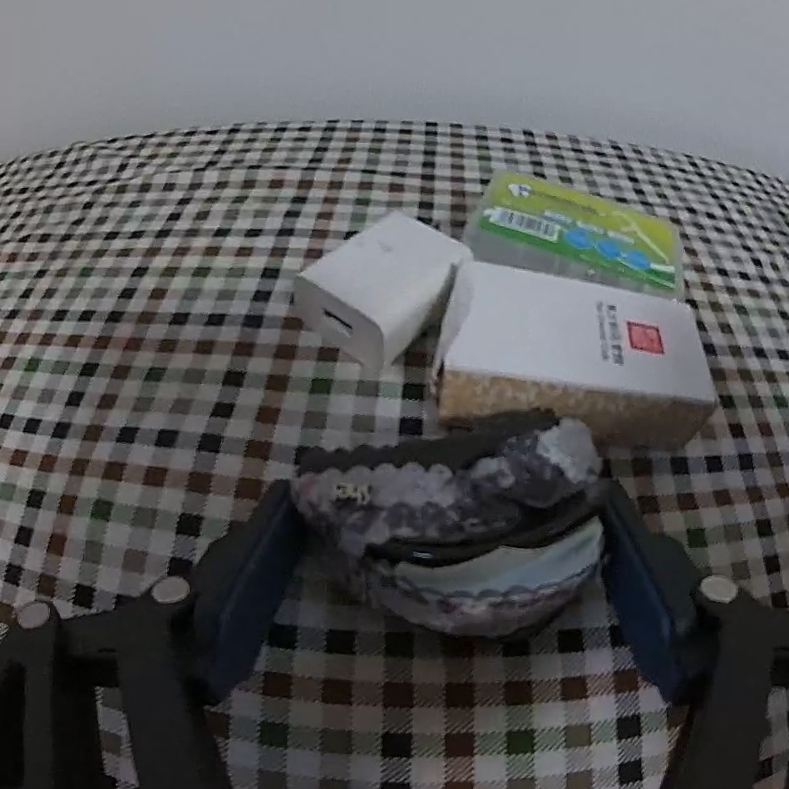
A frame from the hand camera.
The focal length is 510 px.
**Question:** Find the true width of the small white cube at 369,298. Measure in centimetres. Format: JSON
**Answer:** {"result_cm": 5.7}

